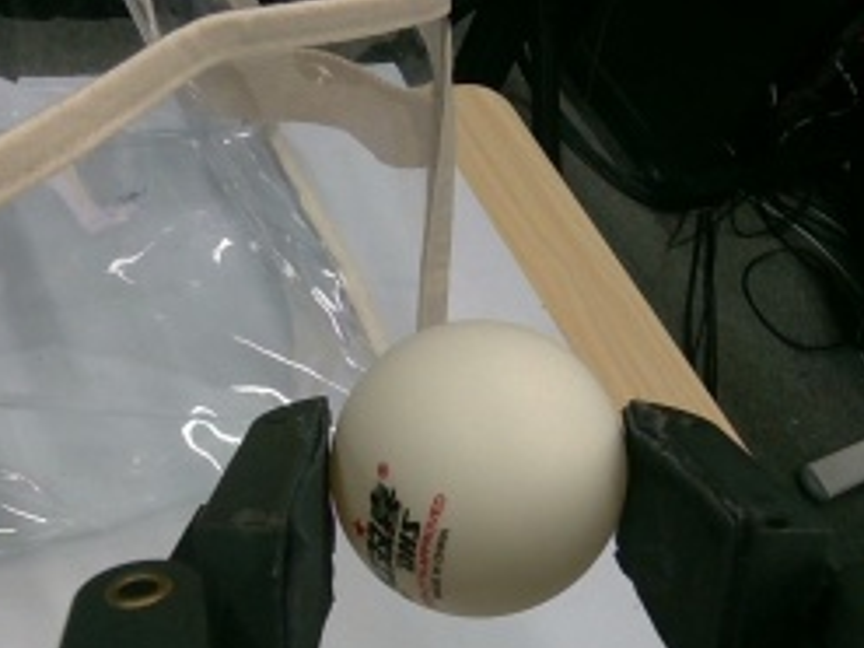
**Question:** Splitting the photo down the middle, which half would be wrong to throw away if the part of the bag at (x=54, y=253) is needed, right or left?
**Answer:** left

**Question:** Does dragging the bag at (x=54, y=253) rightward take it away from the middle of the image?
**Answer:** no

